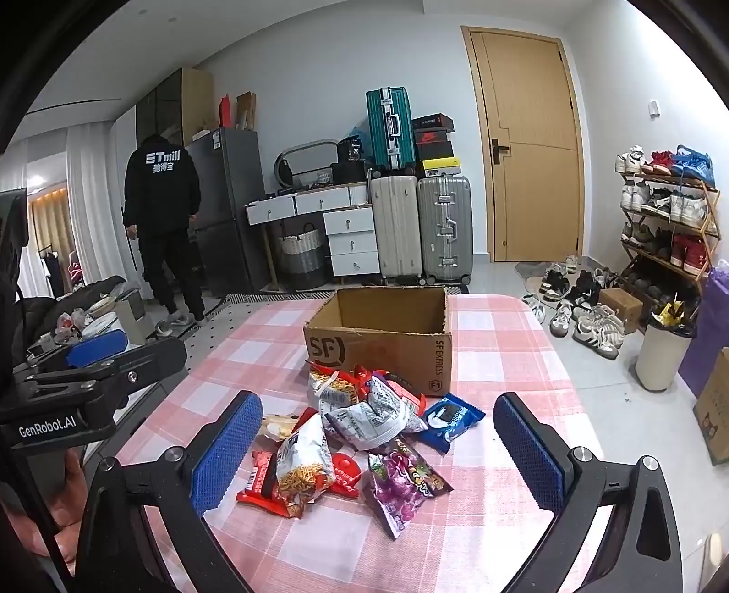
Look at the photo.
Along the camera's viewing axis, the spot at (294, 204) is 6.6 ft out.
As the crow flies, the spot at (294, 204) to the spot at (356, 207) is 1.5 ft.
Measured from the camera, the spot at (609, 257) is 5.4 ft away.
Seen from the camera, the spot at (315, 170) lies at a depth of 7.2 ft.
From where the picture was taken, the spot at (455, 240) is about 6.0 ft away.
